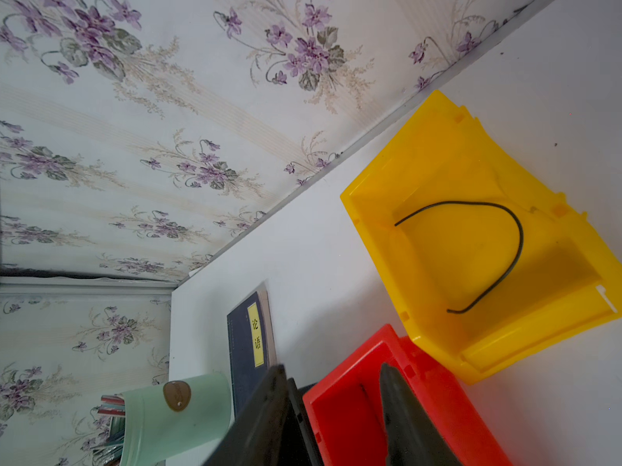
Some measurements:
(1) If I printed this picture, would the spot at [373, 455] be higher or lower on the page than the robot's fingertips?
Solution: lower
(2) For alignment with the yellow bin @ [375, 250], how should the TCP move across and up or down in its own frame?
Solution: right by 1.6 inches and down by 1.0 inches
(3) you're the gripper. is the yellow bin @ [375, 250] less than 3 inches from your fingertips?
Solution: no
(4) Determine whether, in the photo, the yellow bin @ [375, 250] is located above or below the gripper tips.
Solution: above
